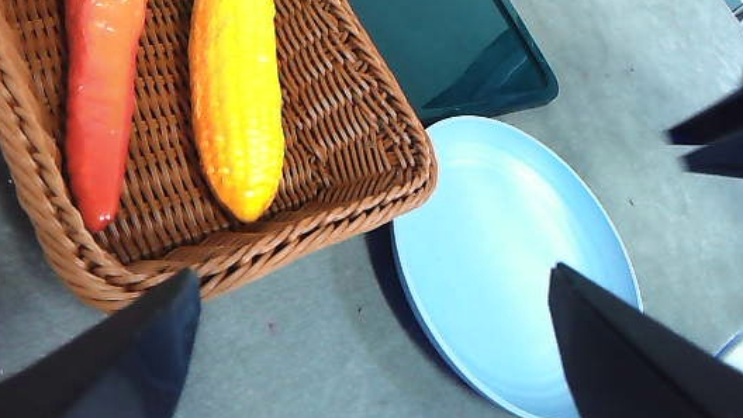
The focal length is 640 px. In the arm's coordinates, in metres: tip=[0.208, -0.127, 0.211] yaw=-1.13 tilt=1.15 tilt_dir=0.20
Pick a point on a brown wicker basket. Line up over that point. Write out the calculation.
Brown wicker basket: pixel (360, 168)
Going straight down, the gripper lands: below the image
Error right in the image ≈ 0.072 m
Error up in the image ≈ 0.162 m
Image right, in the arm's axes = (cos(yaw), sin(yaw)) = (cos(-1.13), sin(-1.13)) = (0.427, -0.904)
Image up, in the arm's axes = (-sin(yaw), cos(yaw)) = (0.904, 0.427)
Move = error right · image right + error up · image up = 0.072 · (0.427, -0.904) + 0.162 · (0.904, 0.427) = (0.177, 0.004) m
Goal = tip + move = (0.208, -0.127) + (0.177, 0.004) = (0.385, -0.123) m
Distance to move = √(0.177² + 0.004²) = 0.177 m
Lined up to begin with (within 0.02 m)? 0.177 ≥ 0.02, so no
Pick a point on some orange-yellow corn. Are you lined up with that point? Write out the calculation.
Orange-yellow corn: pixel (235, 93)
Going straight down, the gripper lands: below the image
Error right in the image ≈ -0.010 m
Error up in the image ≈ 0.159 m
Image right, in the arm's axes = (cos(yaw), sin(yaw)) = (cos(-1.13), sin(-1.13)) = (0.427, -0.904)
Image up, in the arm's axes = (-sin(yaw), cos(yaw)) = (0.904, 0.427)
Move = error right · image right + error up · image up = -0.010 · (0.427, -0.904) + 0.159 · (0.904, 0.427) = (0.139, 0.077) m
Goal = tip + move = (0.208, -0.127) + (0.139, 0.077) = (0.347, -0.050) m
Distance to move = √(0.139² + 0.077²) = 0.159 m
Lined up (within 0.02 m)? 0.159 ≥ 0.02, so no
